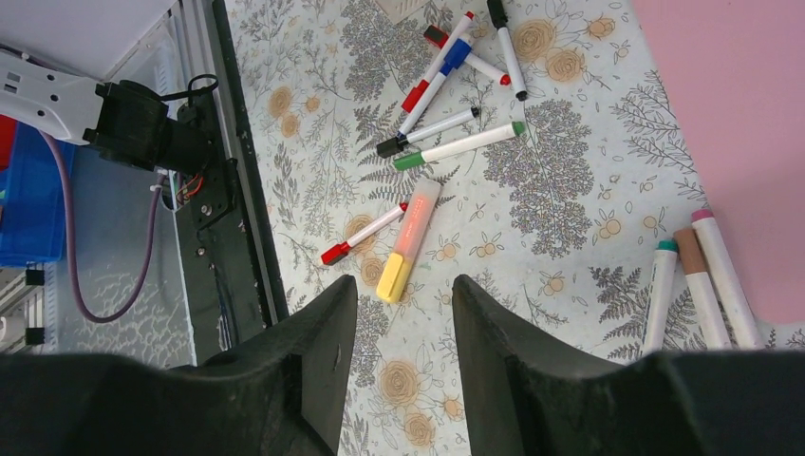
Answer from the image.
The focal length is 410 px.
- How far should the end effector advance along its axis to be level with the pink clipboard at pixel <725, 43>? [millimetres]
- 206 mm
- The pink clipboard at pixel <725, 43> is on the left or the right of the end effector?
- right
